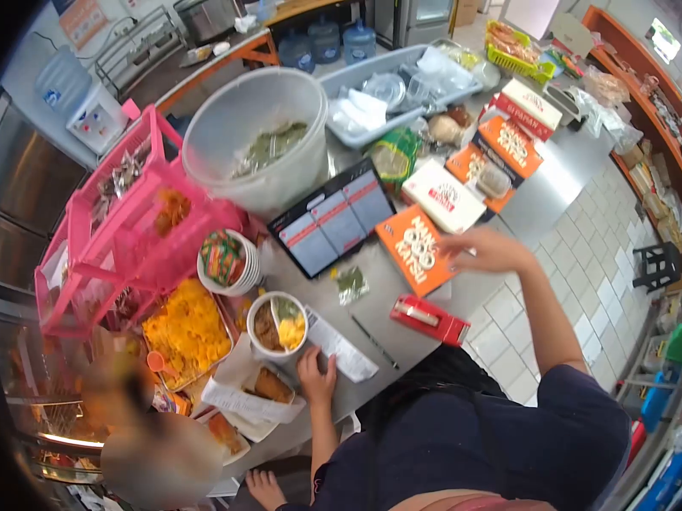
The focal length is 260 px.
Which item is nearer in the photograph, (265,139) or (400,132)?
(400,132)

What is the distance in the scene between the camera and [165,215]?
47.4 centimetres

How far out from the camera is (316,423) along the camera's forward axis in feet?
1.513

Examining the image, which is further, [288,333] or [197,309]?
[197,309]

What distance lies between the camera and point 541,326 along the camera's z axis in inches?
11.68

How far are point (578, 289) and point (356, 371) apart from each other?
169.7 centimetres

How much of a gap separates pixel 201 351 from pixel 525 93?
106.3 centimetres

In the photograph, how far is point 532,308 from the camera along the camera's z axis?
0.304m

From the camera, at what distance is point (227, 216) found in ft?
1.905

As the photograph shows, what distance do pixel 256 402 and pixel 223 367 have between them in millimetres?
94

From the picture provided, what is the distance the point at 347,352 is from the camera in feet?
1.785

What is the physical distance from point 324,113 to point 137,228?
1.649ft

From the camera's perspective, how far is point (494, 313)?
129.5 cm

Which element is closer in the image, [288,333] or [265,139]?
[288,333]

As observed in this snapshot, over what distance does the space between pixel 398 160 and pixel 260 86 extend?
1.189 feet

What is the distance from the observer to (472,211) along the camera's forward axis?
529 millimetres

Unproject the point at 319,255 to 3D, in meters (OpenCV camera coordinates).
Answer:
(-0.046, -0.001, 0.558)

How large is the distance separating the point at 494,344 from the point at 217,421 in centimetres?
139.7

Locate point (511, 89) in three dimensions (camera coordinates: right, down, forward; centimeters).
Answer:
(43.5, -43.9, 47.6)

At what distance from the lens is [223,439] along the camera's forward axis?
50.1 cm

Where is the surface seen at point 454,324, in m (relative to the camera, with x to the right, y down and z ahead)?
(0.228, 0.142, 0.487)
